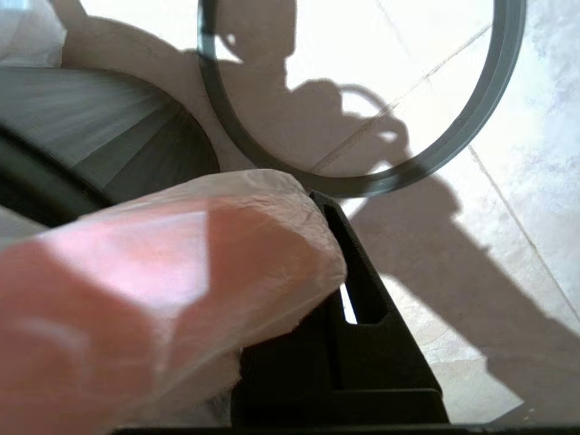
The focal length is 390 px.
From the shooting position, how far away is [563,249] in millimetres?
427

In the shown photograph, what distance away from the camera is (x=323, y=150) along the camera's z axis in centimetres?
34.7

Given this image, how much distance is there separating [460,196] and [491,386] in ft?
0.926

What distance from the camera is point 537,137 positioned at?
368mm

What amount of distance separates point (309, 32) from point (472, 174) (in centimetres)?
20.3

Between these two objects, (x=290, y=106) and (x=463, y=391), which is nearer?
(x=290, y=106)

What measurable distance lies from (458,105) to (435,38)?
0.205ft

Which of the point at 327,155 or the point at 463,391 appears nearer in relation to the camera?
the point at 327,155

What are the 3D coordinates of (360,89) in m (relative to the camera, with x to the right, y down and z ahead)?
(0.059, -0.108, 0.330)

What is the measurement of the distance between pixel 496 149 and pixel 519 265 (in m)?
0.142

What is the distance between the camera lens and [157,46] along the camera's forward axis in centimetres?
30.1

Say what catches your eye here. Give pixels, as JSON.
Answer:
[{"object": "ring", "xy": [451, 145]}]

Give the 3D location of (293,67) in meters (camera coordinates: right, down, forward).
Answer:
(0.002, -0.122, 0.316)

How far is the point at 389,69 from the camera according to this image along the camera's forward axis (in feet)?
1.070

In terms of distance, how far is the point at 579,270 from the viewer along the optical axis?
44.1 centimetres

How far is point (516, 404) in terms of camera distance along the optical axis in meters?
0.526

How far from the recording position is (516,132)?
0.364 meters
